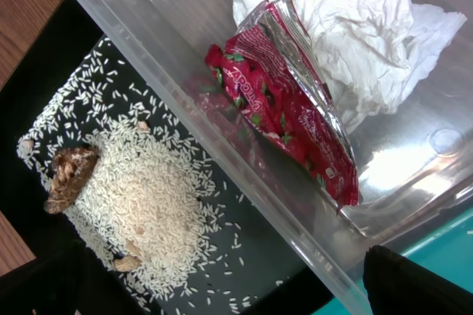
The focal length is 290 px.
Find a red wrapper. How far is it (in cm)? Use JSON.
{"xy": [253, 70], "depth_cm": 17.8}
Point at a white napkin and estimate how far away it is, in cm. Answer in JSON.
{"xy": [380, 35], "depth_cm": 15.9}
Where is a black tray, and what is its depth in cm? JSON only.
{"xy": [70, 34], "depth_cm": 22.3}
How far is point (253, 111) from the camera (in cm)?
18.4
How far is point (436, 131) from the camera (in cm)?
18.6
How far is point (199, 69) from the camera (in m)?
0.205
